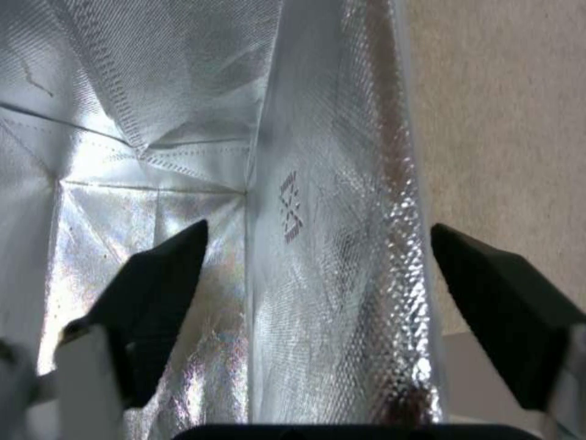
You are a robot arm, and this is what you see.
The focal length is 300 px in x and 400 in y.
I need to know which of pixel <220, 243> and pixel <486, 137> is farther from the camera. Pixel <486, 137>
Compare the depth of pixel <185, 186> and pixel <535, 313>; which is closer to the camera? Pixel <535, 313>
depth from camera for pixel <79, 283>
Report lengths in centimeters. 28.4 cm
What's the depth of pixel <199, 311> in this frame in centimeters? 30.3 cm
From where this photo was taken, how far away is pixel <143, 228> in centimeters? 30.6 cm
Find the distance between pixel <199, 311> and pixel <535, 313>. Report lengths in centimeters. 28.0 cm
